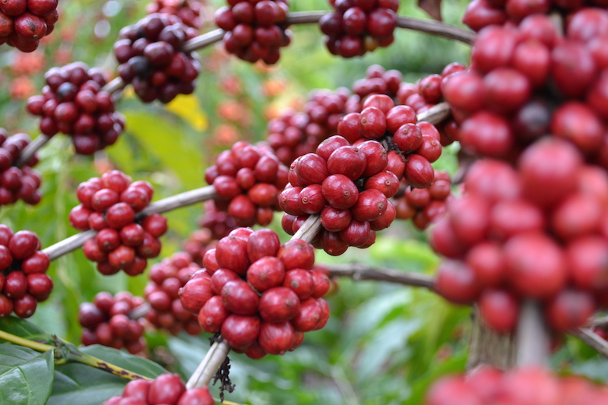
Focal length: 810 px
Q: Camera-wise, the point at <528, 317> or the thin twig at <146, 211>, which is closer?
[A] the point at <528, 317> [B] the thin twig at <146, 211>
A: [A] the point at <528, 317>
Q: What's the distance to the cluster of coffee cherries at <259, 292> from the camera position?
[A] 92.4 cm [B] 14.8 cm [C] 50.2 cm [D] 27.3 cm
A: [D] 27.3 cm
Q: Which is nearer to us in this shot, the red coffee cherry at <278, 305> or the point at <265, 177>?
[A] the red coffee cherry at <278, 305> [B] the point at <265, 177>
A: [A] the red coffee cherry at <278, 305>
